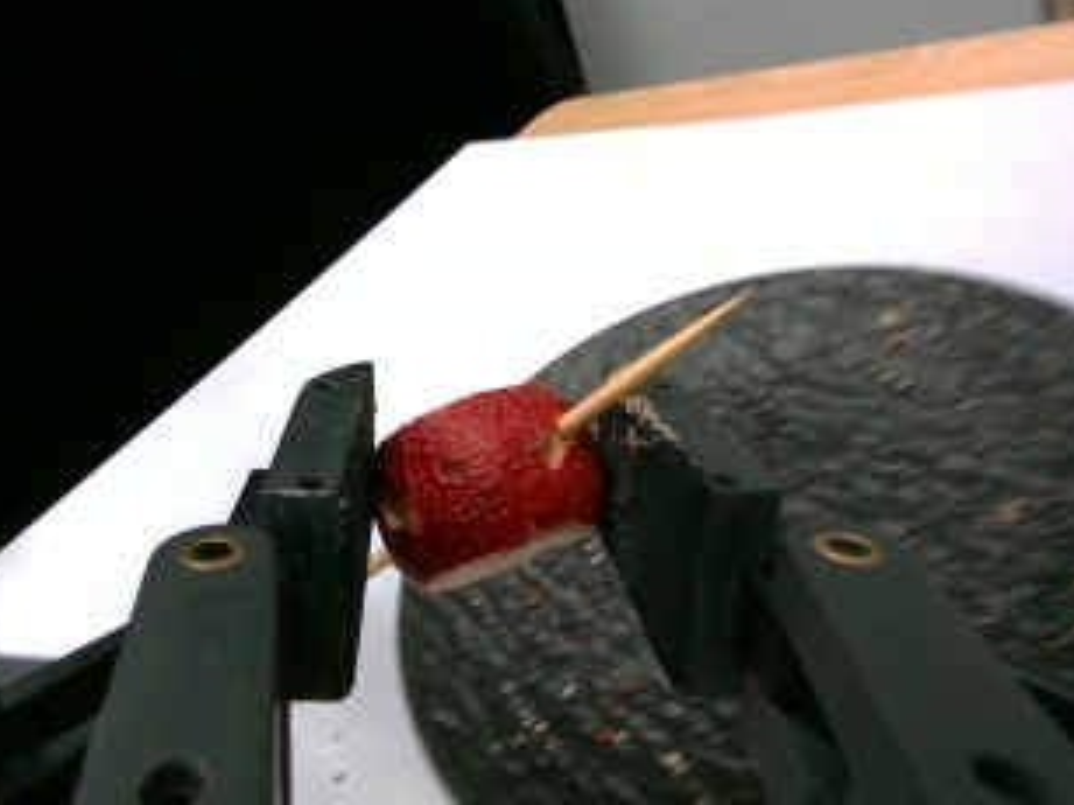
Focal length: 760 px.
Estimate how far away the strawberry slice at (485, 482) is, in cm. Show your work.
Actual span ≈ 2.8 cm
Edges: (380, 521), (594, 444)
Span in pixels = √((594 - 380)² + (521 - 444)²) = 227 px
Distance = focal length · actual span / span in pixels = 760 · 2.8 / 227 = 9.4 cm
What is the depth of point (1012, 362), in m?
0.202
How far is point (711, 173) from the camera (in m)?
0.398
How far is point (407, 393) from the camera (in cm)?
39.0
